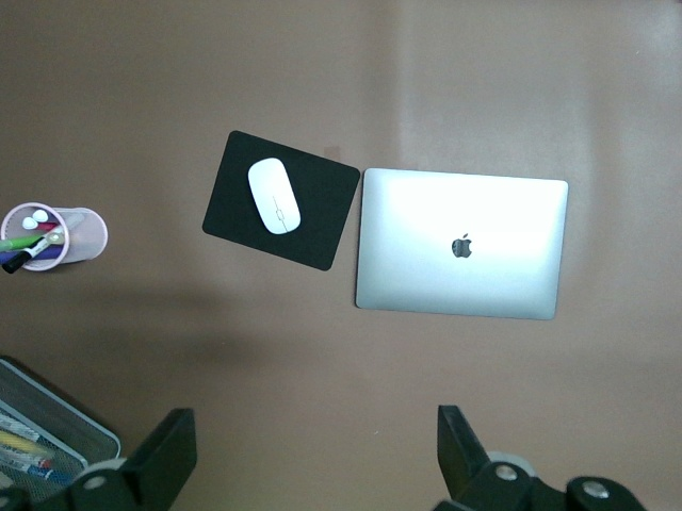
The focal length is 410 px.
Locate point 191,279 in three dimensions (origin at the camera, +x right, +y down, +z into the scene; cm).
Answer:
(-23.7, 3.0, 63.9)

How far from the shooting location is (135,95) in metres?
0.619

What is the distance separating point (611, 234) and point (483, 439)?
0.370 m

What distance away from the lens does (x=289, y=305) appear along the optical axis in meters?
0.639

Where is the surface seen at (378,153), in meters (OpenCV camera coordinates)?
(0.052, -0.159, 0.617)

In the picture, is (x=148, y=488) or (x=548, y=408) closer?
(x=148, y=488)

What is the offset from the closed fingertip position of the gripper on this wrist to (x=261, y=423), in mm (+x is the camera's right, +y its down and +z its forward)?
(-121, 197, 490)

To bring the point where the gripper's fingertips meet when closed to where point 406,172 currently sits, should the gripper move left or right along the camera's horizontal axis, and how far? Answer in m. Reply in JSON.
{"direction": "right", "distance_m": 0.103}

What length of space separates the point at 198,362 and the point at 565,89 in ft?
2.273

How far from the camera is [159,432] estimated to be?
5.10 inches

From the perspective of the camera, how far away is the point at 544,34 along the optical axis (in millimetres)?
597

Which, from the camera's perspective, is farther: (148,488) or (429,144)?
(429,144)

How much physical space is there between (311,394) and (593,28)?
0.688 m

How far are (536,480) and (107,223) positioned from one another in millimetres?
685

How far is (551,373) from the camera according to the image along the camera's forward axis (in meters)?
0.636

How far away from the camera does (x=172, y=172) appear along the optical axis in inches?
24.69

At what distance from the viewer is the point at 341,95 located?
61.2cm

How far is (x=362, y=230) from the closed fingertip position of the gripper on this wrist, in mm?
472

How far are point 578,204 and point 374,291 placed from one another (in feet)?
1.087

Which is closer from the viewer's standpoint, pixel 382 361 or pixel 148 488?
pixel 148 488

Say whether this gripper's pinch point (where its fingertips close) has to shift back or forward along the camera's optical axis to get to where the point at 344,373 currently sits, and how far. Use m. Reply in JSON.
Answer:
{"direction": "forward", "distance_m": 0.480}

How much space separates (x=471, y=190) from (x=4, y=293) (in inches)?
29.31

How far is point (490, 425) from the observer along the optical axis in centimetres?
64.4

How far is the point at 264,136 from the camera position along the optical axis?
24.38 inches

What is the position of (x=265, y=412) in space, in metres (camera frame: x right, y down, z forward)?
(-0.124, 0.242, 0.653)
